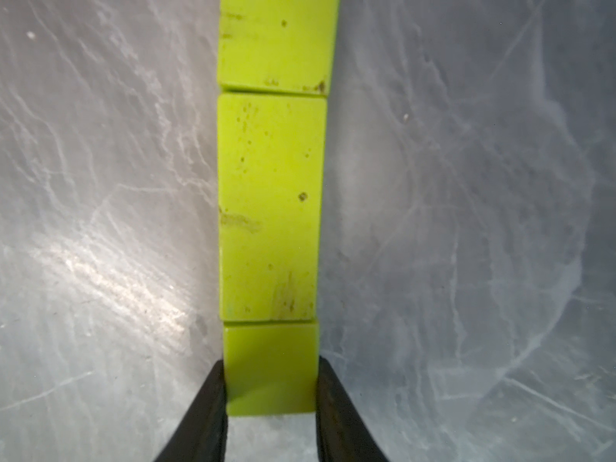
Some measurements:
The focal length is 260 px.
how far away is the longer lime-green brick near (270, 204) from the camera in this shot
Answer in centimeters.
about 7.2 cm
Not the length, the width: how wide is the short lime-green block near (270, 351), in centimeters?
about 3.0 cm
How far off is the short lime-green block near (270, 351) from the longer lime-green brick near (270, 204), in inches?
about 1.7 in
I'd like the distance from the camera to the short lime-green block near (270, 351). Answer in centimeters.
about 8.1 cm
